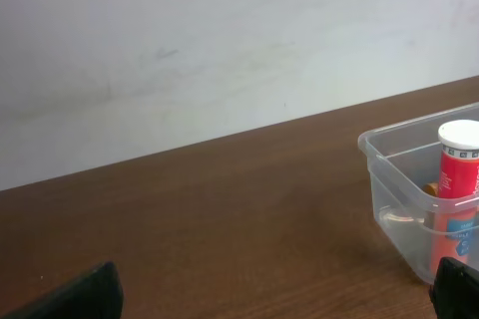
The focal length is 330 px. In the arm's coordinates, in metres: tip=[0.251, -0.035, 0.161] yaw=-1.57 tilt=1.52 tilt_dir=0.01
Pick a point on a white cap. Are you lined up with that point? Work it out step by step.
White cap: pixel (466, 135)
Where the gripper would land if lowered vertically: below the picture
Gap right in the picture ≈ 0.119 m
Gap up in the picture ≈ 0.128 m
Picture right, in the arm's axes = (cos(yaw), sin(yaw)) = (cos(-1.57), sin(-1.57)) = (0.001, -1.000)
Picture up, in the arm's axes = (-sin(yaw), cos(yaw)) = (1.000, 0.001)
Move = gap right × picture right + gap up × picture up = 0.119 × (0.001, -1.000) + 0.128 × (1.000, 0.001) = (0.128, -0.119) m
Goal = tip + move = (0.251, -0.035) + (0.128, -0.119) = (0.379, -0.154) m
Distance to move = √(0.128² + (-0.119)²) = 0.175 m
Lined up (within 0.02 m)? 0.175 ≥ 0.02, so no
